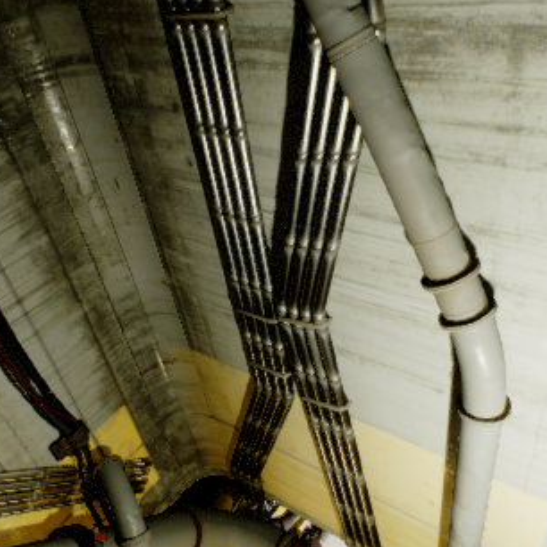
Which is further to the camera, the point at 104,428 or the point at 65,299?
the point at 104,428

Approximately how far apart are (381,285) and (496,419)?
1079 mm

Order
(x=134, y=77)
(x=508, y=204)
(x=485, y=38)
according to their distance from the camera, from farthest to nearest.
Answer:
(x=134, y=77) > (x=508, y=204) > (x=485, y=38)

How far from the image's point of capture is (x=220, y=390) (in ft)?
19.3

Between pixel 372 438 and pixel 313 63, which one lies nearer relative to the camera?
pixel 313 63

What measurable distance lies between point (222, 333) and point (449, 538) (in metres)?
2.59

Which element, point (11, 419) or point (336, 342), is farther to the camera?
point (11, 419)

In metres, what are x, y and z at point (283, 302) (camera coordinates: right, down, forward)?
(0.07, 0.24, 4.21)

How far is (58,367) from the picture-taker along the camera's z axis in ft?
16.4

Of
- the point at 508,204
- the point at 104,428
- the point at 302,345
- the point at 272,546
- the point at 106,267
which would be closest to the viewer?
the point at 508,204

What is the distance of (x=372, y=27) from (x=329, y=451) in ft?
11.4

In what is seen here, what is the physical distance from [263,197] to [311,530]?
425 centimetres

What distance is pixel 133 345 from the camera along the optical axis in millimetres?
5663

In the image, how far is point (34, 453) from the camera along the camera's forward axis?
4977mm

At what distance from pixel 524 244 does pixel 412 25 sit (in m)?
1.19

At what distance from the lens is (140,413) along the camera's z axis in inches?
236

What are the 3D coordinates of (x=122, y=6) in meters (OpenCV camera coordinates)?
(-0.96, -1.65, 3.79)

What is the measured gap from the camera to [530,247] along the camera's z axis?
2983 millimetres

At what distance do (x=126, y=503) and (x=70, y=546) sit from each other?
0.60m

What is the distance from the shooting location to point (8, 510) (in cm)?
478

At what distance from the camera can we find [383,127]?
282 centimetres

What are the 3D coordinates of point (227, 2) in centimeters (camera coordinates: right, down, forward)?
(-25, -145, 330)

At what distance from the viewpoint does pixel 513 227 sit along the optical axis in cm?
298
